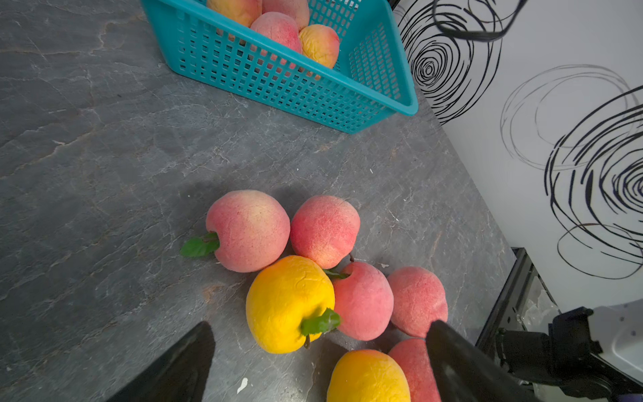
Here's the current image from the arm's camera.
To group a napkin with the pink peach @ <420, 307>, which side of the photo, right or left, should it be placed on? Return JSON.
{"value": "right"}
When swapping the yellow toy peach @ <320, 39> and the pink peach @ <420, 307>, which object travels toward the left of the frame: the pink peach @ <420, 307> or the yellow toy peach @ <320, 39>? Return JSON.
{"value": "the pink peach"}
